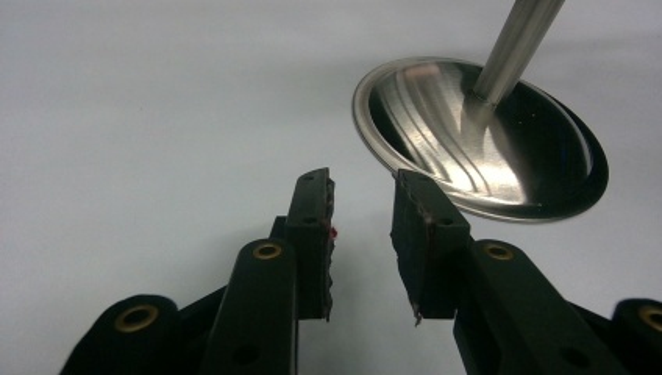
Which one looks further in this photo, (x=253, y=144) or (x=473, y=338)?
(x=253, y=144)

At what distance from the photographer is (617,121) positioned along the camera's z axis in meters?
0.225

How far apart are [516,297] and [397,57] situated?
0.224 m

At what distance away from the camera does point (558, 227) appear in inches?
6.14

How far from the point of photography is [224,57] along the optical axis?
8.69 inches

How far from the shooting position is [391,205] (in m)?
0.153

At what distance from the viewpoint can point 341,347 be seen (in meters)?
0.110

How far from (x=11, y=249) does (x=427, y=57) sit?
249 millimetres

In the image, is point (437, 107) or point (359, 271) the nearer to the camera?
point (359, 271)

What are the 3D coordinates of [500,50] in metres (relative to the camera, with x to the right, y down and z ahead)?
(0.084, -0.068, 0.167)

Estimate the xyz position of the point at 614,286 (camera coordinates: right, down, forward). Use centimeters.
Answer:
(11.6, 4.0, 13.8)

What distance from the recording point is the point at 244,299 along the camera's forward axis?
0.189 ft

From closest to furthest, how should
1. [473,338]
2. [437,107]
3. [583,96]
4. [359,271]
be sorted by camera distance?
[473,338] → [359,271] → [437,107] → [583,96]

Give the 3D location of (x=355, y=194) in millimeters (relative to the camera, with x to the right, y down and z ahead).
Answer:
(11, 3, 155)

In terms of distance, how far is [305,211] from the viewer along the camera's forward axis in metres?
0.078

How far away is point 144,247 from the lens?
126mm

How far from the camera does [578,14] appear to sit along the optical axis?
36.0cm

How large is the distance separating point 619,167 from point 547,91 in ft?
0.252

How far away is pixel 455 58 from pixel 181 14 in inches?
8.29

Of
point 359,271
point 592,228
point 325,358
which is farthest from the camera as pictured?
point 592,228

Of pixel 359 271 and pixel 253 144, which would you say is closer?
pixel 359 271

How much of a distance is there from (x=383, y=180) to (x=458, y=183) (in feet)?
0.117

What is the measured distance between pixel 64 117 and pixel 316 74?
139 mm
